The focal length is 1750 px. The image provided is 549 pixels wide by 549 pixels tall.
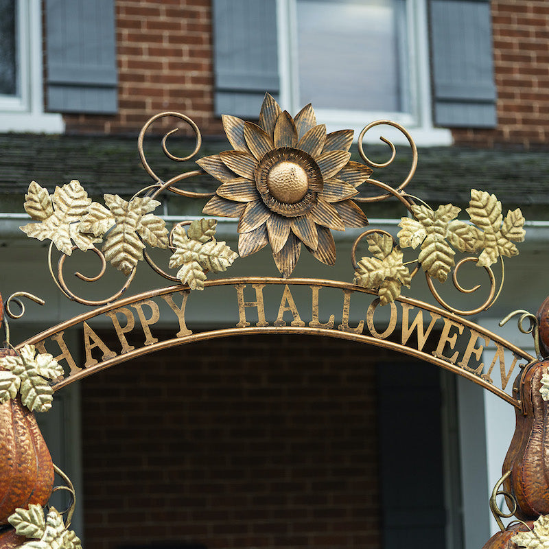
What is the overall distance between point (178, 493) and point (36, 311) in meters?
3.88

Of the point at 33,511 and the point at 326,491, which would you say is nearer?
the point at 33,511

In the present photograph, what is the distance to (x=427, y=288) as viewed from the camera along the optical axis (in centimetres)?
845

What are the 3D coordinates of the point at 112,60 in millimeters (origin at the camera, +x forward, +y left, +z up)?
(10422, 964, 1270)

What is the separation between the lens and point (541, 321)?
588 cm

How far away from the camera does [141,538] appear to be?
1136cm

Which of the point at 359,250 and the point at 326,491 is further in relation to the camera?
the point at 326,491

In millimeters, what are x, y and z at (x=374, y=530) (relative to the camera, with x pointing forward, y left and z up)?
(11992, -683, -1752)

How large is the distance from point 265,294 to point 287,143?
2.71m

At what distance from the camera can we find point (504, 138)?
37.6 ft

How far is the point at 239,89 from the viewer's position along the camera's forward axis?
1071 centimetres

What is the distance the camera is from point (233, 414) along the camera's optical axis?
38.7ft

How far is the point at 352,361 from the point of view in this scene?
40.3 ft

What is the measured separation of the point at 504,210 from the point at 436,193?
0.35 metres

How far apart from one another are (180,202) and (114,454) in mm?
4654

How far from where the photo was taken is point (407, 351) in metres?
5.70

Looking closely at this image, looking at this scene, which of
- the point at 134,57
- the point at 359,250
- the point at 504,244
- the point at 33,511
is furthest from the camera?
the point at 134,57

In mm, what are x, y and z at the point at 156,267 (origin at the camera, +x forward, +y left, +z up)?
(5340, 358, 20)

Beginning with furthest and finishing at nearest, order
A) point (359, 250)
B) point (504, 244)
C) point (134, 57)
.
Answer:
point (134, 57) > point (359, 250) > point (504, 244)

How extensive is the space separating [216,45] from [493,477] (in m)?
3.66

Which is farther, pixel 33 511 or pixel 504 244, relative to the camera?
pixel 504 244

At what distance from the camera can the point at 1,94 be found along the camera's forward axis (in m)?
10.6

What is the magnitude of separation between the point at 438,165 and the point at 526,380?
12.9ft
